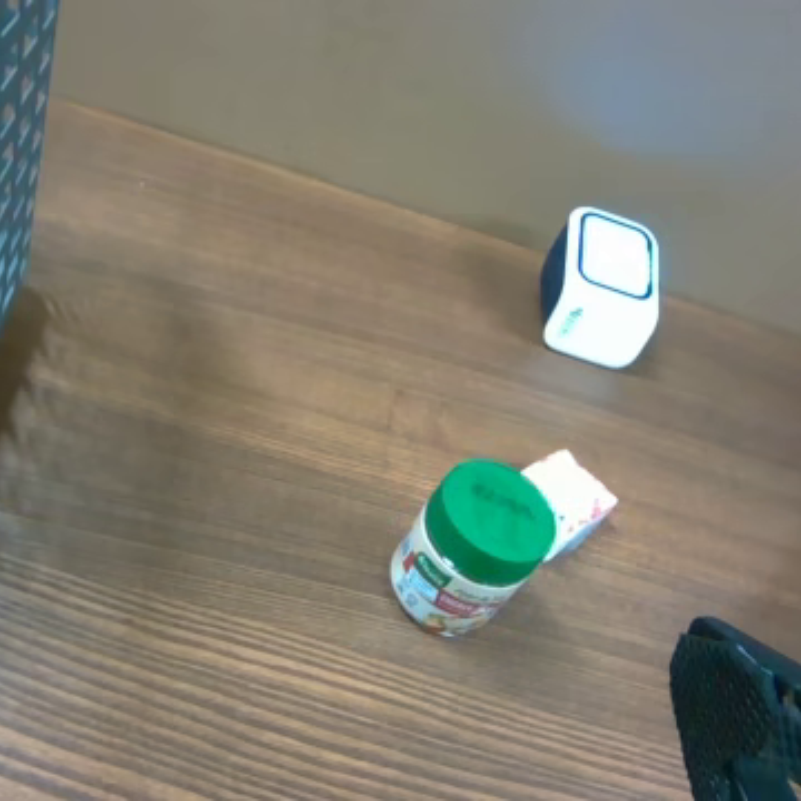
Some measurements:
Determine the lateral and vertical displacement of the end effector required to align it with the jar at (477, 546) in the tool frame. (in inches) 3.2 in to the right, then 6.0 in down
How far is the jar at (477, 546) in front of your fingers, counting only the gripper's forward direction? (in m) approx. 0.221 m
